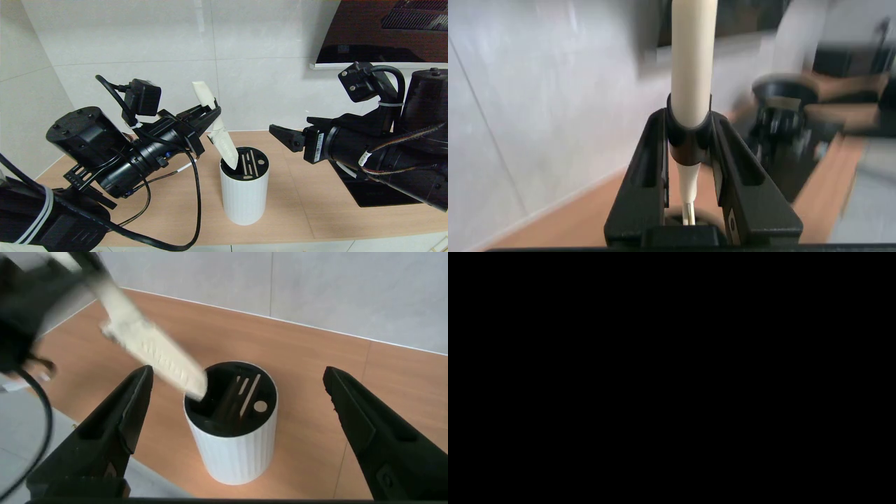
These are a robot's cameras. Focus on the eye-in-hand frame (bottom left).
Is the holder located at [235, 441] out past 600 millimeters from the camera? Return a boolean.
False
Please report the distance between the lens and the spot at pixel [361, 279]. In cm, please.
About 54.9 centimeters
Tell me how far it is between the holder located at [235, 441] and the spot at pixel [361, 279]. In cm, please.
About 50.9 centimeters
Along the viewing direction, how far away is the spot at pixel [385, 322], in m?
About 0.590 meters
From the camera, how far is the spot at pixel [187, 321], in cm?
About 86.7 centimeters
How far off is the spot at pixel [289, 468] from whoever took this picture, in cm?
About 47.3 centimeters
